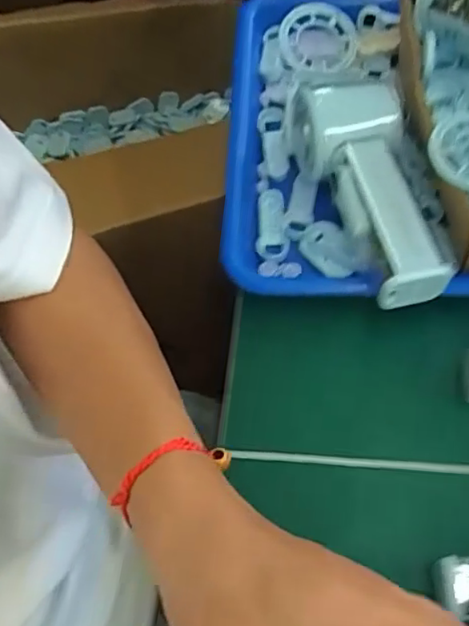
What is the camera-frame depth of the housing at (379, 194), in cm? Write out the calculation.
Edge pixels: (329, 79), (405, 307)
Actual span parallel to the image plane ~ 14.9 cm
Span in pixels = sqrt((405 - 329)**2 + (307 - 79)**2) = 240 px
Focal length ~ 590 px
Depth = focal length * actual span / span in pixels = 590 * 14.9 / 240 = 36.6 cm
